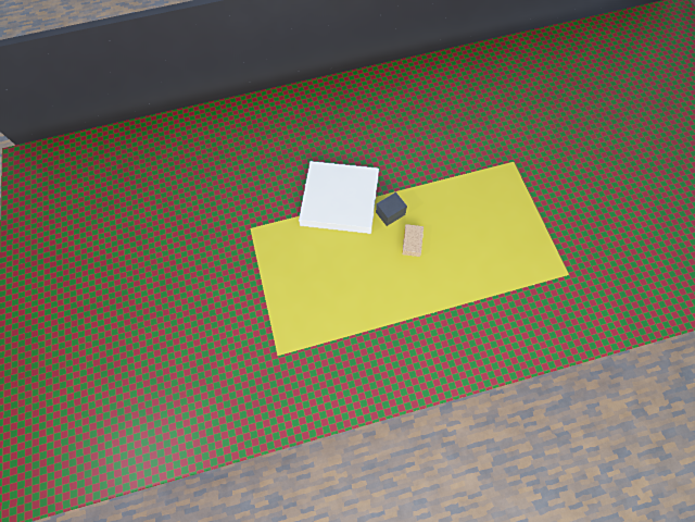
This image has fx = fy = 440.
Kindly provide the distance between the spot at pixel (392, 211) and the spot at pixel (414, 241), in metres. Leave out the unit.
0.084
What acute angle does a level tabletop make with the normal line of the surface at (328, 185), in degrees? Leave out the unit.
90
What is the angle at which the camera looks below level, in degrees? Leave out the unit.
69
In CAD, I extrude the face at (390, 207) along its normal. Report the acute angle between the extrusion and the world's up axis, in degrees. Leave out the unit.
1
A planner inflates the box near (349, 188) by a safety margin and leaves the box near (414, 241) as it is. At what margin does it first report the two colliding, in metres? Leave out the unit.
0.077
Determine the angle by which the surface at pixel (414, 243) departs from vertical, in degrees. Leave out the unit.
90
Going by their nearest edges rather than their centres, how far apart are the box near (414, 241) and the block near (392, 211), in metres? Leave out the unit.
0.027
